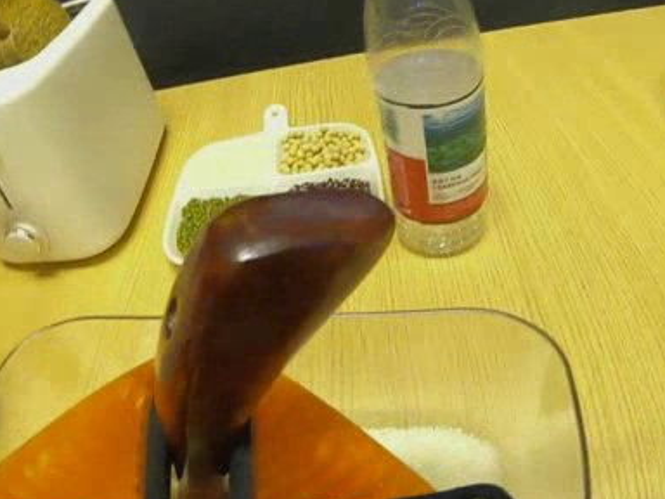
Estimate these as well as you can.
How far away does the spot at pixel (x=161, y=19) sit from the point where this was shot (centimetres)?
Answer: 63.2 cm
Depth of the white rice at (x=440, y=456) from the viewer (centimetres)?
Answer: 24.7 cm
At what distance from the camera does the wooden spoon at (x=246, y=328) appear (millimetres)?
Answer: 82 mm
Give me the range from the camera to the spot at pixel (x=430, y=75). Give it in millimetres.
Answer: 257 mm
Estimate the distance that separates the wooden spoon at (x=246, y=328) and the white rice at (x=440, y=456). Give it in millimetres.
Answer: 204 mm
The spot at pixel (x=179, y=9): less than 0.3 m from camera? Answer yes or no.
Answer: No
